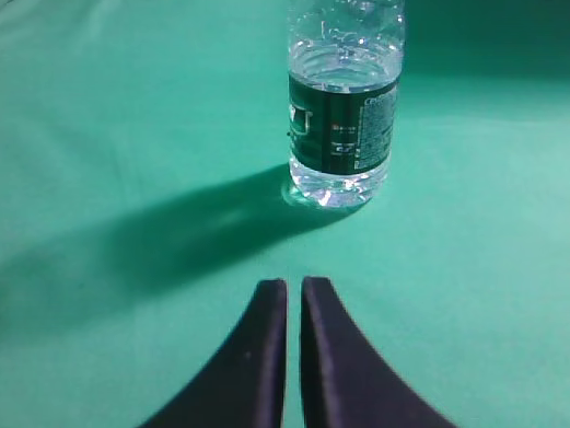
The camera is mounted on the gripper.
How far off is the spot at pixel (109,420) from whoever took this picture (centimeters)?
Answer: 24.0 cm
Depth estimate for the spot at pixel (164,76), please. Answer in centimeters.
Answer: 45.5 cm
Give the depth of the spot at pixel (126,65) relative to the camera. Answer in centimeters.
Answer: 46.9 cm
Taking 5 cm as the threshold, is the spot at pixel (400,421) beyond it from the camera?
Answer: Yes
